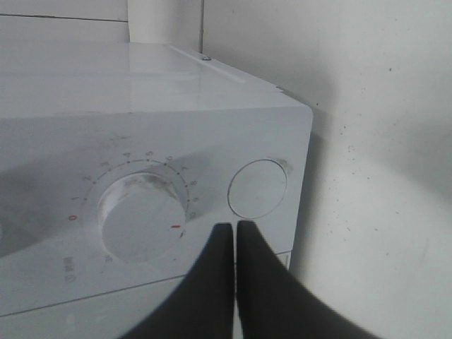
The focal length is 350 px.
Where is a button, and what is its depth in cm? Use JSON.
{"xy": [257, 188], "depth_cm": 18.6}
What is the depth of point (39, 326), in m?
0.172
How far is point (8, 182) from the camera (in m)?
0.141
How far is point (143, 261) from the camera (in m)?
0.159
